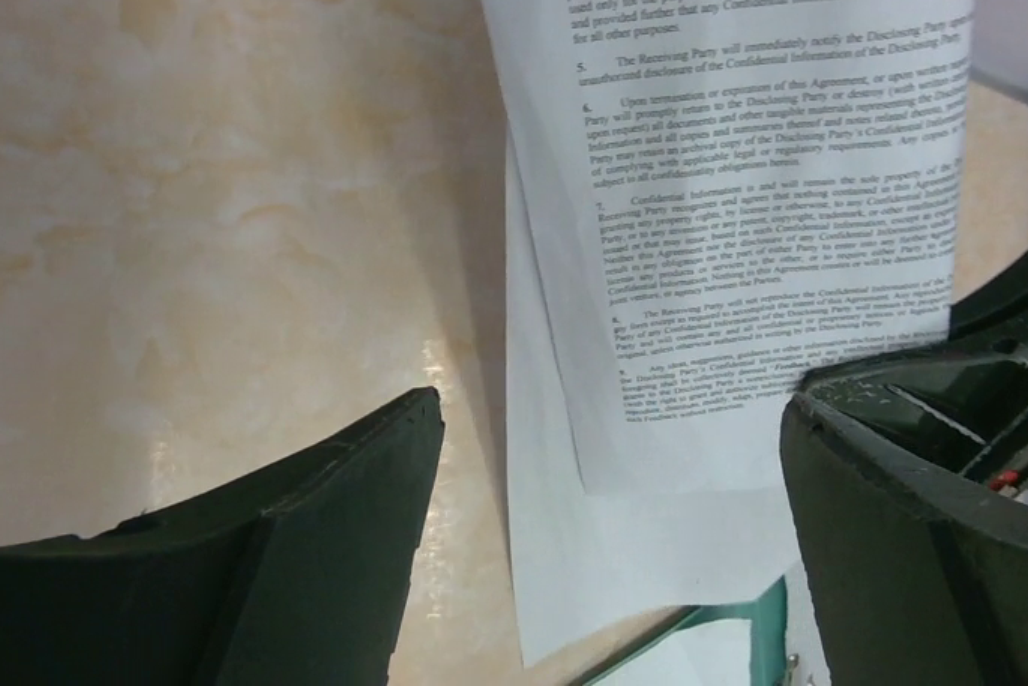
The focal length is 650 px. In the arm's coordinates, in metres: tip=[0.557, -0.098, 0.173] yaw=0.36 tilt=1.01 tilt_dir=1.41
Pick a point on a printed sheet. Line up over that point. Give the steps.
Printed sheet: at (754, 191)
Spot straight below the gripper: (374, 359)
Gap right in the image ≈ 0.091 m
Gap up in the image ≈ 0.063 m
Image right, in the arm's axes = (cos(yaw), sin(yaw)) = (cos(0.36), sin(0.36)) = (0.936, 0.352)
Image up, in the arm's axes = (-sin(yaw), cos(yaw)) = (-0.352, 0.936)
Move = gap right × image right + gap up × image up = 0.091 × (0.936, 0.352) + 0.063 × (-0.352, 0.936) = (0.063, 0.091) m
Goal = tip + move = (0.557, -0.098) + (0.063, 0.091) = (0.620, -0.007) m
Distance to move = √(0.063² + 0.091²) = 0.111 m
Lined up already (within 0.02 m)? 0.111 ≥ 0.02, so no
